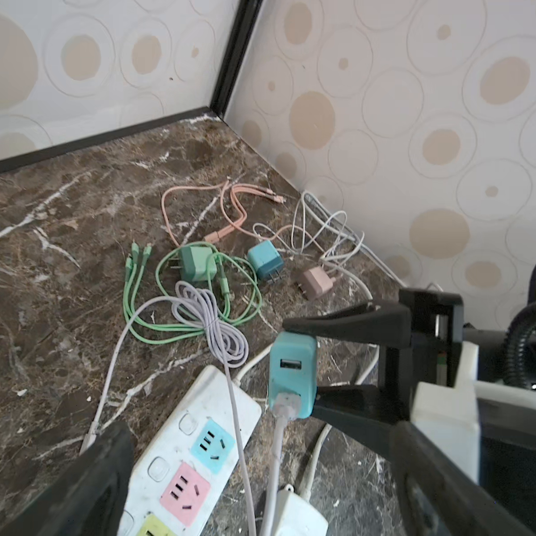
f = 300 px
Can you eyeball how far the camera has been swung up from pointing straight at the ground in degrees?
43
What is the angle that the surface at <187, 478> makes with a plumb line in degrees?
85
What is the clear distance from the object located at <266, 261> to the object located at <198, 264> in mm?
60
